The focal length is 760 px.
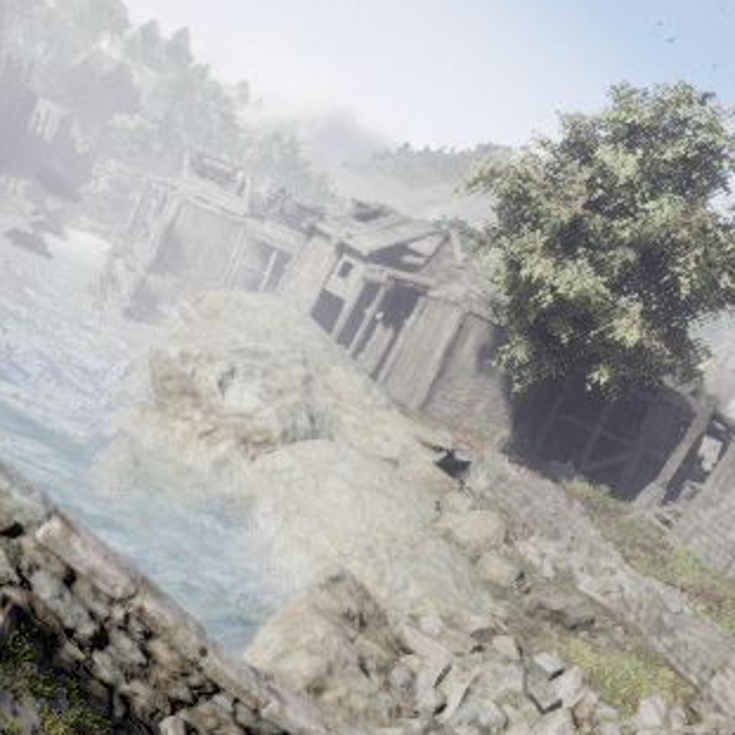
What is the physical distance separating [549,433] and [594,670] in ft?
80.6

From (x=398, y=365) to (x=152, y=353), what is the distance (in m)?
20.3

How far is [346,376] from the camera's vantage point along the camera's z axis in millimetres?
23854

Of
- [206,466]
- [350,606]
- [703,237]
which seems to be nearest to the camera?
[350,606]

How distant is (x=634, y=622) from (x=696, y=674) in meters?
1.79

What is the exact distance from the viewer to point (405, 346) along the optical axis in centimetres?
3769

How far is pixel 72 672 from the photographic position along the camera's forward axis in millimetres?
4809

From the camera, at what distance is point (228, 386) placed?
18.4m

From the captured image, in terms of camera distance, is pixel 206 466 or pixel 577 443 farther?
pixel 577 443

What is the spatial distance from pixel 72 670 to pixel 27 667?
0.59 m

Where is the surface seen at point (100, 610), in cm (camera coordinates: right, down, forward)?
(-179, 166, 497)

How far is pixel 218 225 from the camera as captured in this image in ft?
199

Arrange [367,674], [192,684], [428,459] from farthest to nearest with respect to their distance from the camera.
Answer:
1. [428,459]
2. [367,674]
3. [192,684]

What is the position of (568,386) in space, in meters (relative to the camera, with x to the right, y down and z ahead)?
(8.73, 1.03, 32.58)

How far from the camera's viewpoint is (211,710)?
543 centimetres

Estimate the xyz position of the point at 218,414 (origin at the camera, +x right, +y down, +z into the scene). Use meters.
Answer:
(-3.43, 1.26, 18.04)

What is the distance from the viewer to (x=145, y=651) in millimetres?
5146

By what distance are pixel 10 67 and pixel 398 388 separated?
6706cm

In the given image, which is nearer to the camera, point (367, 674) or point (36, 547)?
point (36, 547)

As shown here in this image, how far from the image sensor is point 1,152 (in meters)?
85.8

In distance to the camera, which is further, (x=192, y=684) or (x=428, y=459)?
(x=428, y=459)

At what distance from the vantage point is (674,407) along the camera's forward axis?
36572 mm

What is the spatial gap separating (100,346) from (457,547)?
20315 millimetres
